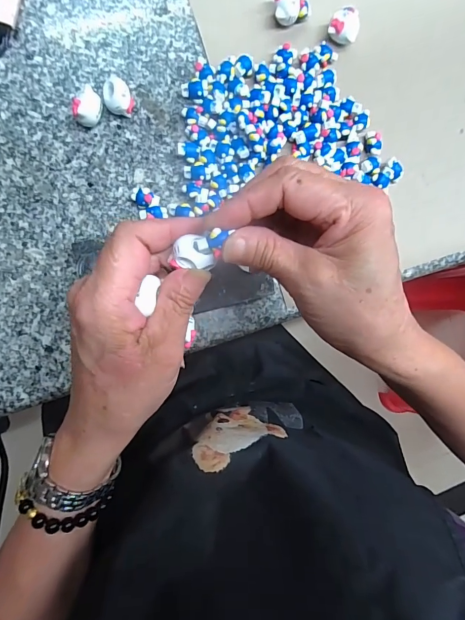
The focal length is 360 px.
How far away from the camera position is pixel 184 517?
0.685 ft

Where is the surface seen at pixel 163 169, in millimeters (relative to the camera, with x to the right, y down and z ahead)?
(-59, -119, 312)

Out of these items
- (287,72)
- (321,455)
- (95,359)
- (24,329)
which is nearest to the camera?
(95,359)

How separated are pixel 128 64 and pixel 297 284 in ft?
0.869

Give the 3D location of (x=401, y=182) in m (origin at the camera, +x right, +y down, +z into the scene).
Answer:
(0.157, -0.118, 0.339)

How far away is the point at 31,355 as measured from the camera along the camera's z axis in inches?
11.36

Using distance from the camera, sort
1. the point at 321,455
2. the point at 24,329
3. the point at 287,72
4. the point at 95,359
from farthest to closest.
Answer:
the point at 287,72, the point at 24,329, the point at 321,455, the point at 95,359

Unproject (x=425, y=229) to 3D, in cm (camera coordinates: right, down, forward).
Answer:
(17.8, -7.4, 33.6)

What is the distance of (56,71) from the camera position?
0.303m

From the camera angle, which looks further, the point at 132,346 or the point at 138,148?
the point at 138,148

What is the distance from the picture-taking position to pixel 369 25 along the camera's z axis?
0.344 m

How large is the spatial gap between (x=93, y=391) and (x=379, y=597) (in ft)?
0.534

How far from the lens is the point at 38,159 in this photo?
29.7 centimetres

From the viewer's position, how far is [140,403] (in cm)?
19.3

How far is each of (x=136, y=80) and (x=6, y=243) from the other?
17.5 centimetres

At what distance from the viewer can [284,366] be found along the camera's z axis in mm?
458

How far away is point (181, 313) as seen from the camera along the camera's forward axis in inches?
7.93

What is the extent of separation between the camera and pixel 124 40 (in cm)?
31.2

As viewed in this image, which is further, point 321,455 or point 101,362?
point 321,455

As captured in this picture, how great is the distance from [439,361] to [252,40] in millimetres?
311

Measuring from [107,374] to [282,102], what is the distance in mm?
270

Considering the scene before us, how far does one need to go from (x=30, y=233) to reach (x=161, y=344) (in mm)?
179

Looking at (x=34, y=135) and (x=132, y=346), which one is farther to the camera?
(x=34, y=135)
